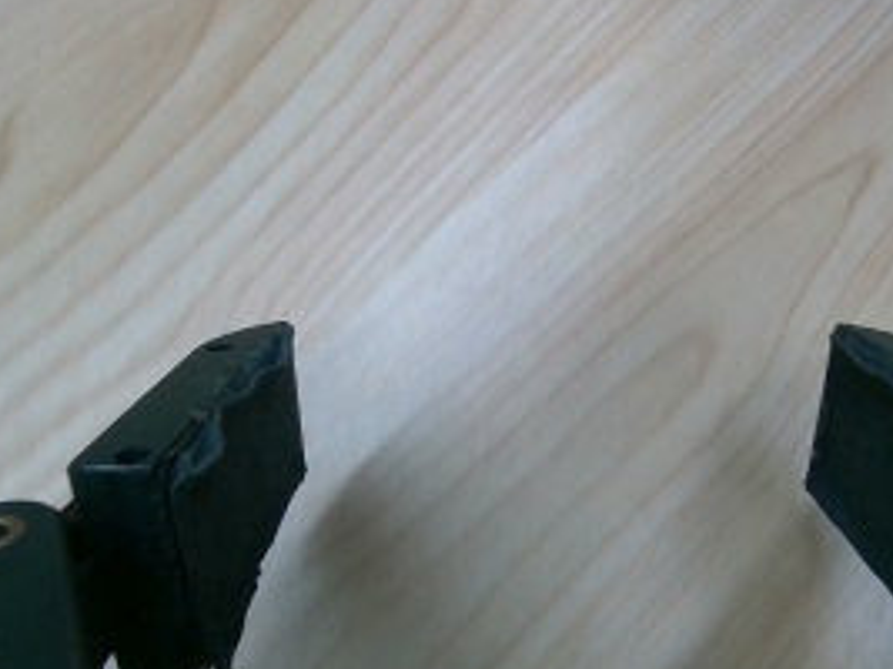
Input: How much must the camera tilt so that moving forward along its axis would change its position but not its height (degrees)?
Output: 62 degrees.
